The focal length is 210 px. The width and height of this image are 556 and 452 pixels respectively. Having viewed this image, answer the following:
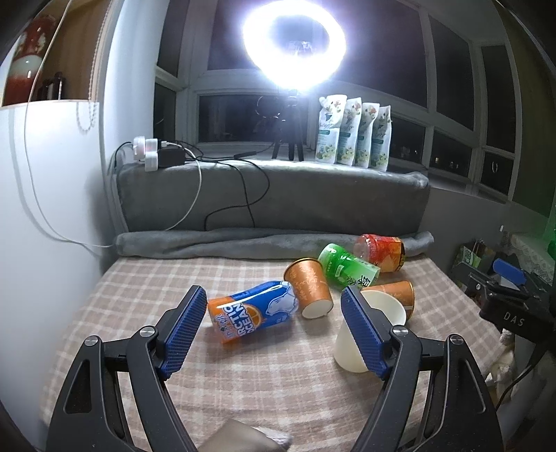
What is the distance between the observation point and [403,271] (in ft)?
1.423

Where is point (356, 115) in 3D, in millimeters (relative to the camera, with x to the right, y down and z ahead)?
(250, -352, 548)

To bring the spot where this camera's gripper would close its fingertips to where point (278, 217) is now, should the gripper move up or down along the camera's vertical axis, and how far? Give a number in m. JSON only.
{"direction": "up", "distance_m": 0.067}

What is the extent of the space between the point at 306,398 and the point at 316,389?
0.062 ft

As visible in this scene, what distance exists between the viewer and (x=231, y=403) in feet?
0.604

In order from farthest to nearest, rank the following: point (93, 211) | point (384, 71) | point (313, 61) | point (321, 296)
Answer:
point (384, 71) > point (313, 61) > point (93, 211) > point (321, 296)

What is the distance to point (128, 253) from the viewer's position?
0.420 meters

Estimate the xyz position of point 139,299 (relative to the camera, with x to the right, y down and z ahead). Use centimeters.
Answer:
(-24.4, 12.4, 31.8)

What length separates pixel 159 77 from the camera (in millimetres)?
611

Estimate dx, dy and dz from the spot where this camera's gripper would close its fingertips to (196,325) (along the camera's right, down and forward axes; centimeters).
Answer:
(-3.9, 1.3, -3.5)

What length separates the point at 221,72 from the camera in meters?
0.898

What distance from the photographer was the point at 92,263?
0.370 meters

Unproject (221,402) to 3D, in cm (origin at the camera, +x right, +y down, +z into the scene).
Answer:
(-6.2, 19.8, 18.4)

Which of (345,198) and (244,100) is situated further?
(244,100)

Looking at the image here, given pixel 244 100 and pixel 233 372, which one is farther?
pixel 244 100

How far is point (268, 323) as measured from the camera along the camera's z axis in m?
0.276

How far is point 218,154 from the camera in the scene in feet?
3.613

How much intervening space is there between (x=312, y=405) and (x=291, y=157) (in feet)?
1.764

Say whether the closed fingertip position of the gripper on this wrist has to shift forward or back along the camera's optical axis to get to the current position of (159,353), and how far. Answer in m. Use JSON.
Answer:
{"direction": "back", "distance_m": 0.068}

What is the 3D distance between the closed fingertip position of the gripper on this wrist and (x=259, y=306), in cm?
15.6

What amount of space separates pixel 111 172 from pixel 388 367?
0.605 m

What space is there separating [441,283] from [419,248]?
12.1 centimetres

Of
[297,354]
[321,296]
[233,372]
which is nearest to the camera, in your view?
[233,372]

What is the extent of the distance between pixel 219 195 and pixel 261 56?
362mm

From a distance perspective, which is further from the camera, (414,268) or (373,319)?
(414,268)

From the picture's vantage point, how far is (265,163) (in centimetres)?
44.8

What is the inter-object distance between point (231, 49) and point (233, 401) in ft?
4.559
